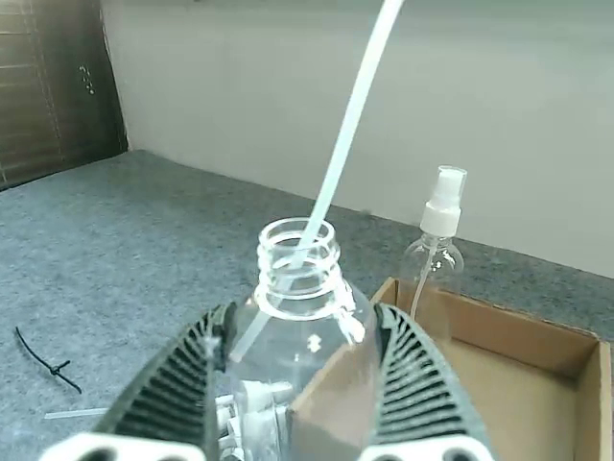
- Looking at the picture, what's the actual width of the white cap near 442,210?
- 0.017 m
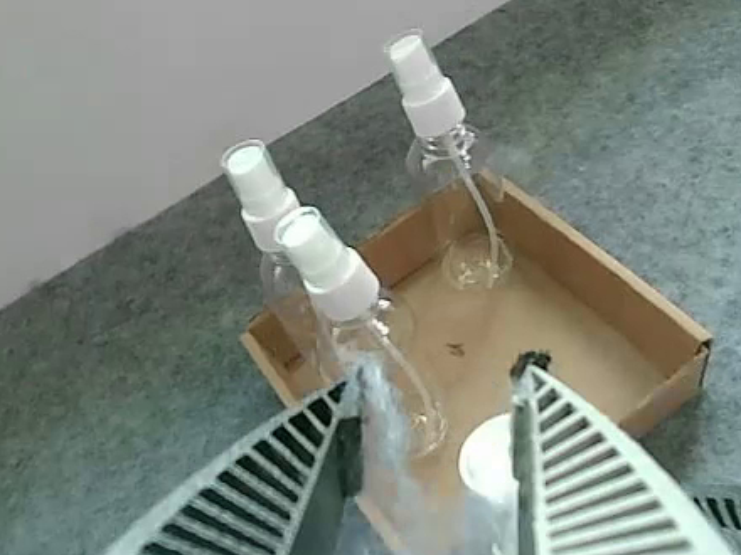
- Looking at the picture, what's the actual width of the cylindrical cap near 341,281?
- 0.020 m
